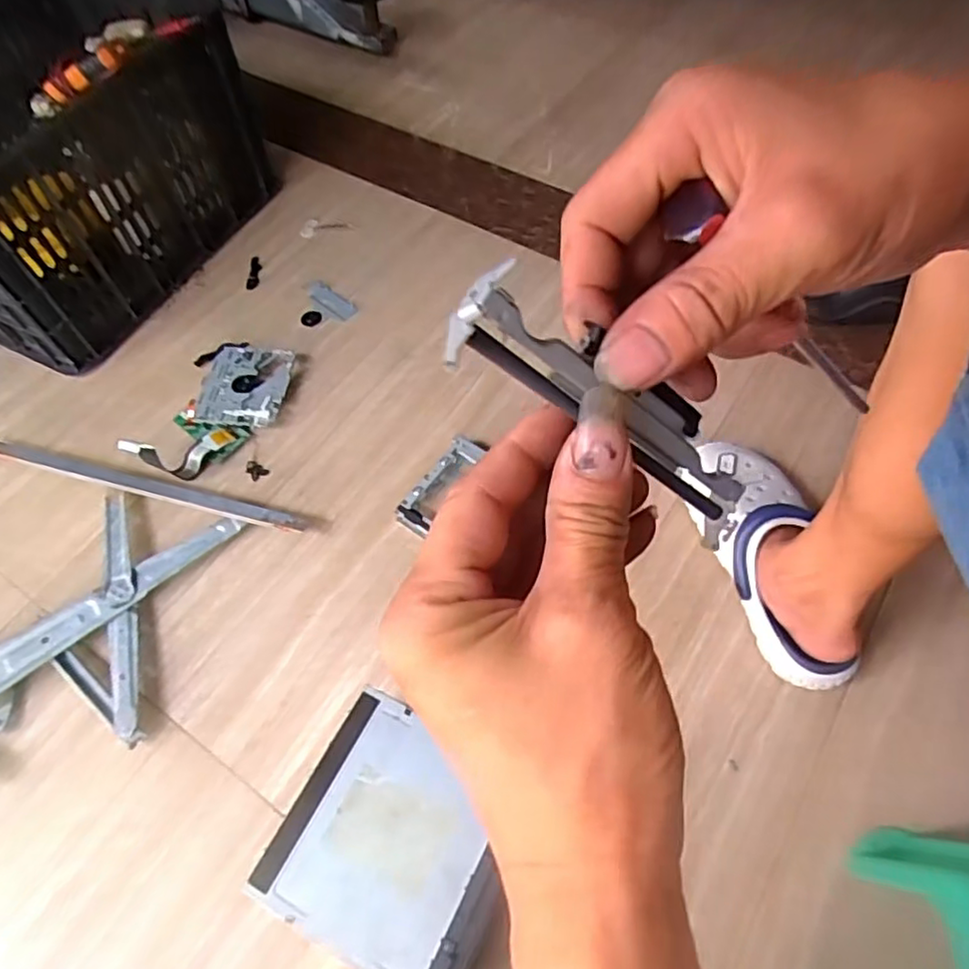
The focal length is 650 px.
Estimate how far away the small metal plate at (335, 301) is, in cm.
99.7
